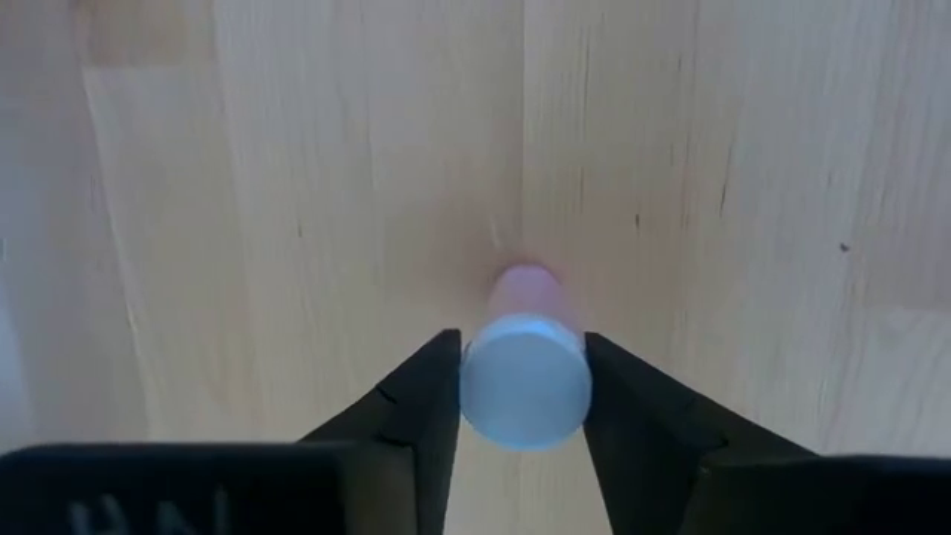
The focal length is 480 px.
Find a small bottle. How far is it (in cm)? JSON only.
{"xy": [523, 370], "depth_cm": 8.8}
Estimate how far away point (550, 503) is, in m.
0.168
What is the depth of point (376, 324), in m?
0.159
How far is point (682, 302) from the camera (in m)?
0.146
